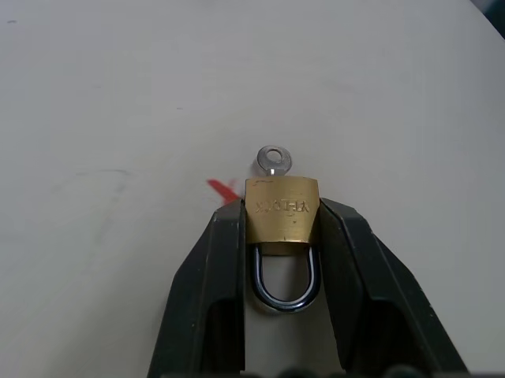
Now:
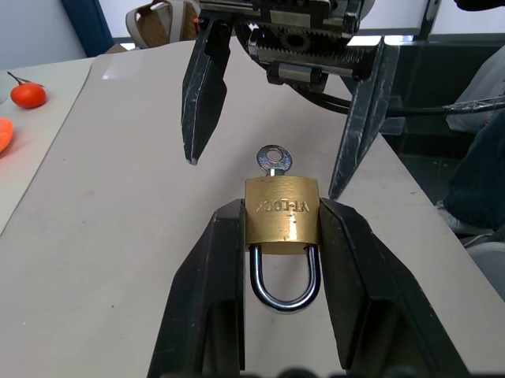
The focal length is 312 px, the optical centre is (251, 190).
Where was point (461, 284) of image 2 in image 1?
[498, 47]
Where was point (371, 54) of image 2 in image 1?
moved
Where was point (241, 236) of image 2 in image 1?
on the gripper
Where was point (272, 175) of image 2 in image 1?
moved
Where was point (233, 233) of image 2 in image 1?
on the gripper
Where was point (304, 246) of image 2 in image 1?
on the gripper
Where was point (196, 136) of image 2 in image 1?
moved
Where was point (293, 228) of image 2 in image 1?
moved
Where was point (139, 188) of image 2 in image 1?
out of view
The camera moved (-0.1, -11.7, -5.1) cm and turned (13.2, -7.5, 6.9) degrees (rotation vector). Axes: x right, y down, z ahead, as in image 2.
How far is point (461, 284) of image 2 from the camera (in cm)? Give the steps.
In image 1: (498, 47)
Lens distortion: too large to triangulate
Estimated depth ≈ 20.5 cm
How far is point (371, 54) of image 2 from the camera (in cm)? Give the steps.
In image 1: it moved, so can't triangulate
Estimated depth ≈ 13.1 cm
